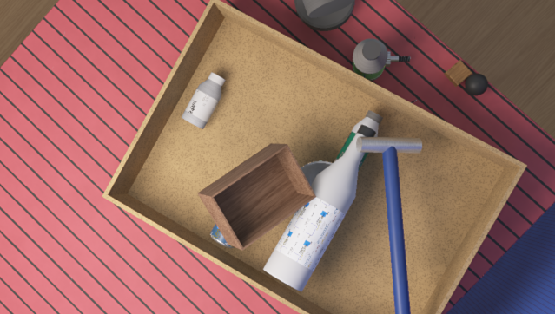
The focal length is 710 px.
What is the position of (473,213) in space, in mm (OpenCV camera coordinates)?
(354, 103, 1297)

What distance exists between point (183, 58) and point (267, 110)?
0.193 m

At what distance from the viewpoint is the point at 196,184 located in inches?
52.96

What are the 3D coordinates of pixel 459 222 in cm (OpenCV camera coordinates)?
(32.9, 11.9, 129.9)

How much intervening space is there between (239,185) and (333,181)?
0.522 feet

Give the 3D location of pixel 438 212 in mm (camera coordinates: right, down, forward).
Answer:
(291, 102, 1303)

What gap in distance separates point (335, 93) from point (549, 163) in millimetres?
401

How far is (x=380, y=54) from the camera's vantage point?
1.187m

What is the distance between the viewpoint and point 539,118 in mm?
2192

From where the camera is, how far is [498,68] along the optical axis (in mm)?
2209

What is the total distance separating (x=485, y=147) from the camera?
1185 mm

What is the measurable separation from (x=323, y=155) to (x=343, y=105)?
10.0 centimetres

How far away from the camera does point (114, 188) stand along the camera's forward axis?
1258 millimetres

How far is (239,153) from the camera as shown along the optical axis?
4.397 ft

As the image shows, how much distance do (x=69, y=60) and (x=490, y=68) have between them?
1.347 m

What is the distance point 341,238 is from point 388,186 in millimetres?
167

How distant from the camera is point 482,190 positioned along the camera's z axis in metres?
1.298

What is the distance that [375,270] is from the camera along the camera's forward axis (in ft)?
4.296
